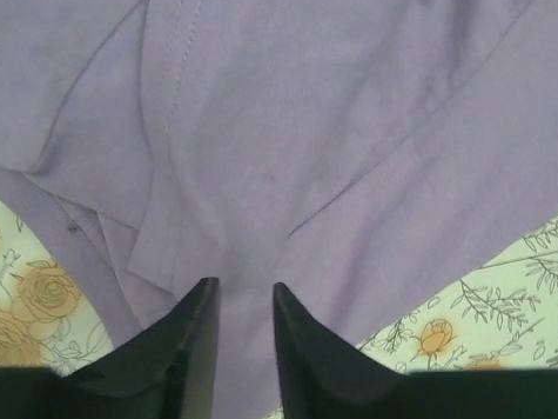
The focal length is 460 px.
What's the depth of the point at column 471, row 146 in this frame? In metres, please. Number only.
0.205

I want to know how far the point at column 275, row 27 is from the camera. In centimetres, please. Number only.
16.8

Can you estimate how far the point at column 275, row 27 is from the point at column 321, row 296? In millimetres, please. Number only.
118

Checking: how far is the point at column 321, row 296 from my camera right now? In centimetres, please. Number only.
21.7

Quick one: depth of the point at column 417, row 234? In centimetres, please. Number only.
21.4

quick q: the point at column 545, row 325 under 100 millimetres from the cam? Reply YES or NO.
NO

